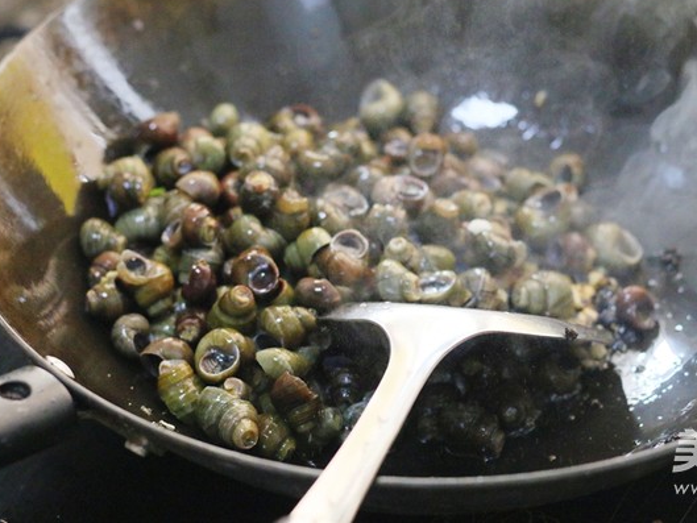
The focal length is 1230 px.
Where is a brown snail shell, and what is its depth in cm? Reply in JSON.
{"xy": [179, 389], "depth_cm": 39.7}
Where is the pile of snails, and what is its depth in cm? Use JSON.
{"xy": [332, 241], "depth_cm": 43.8}
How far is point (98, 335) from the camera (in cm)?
42.3
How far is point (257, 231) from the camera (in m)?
0.441
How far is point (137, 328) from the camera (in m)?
0.420
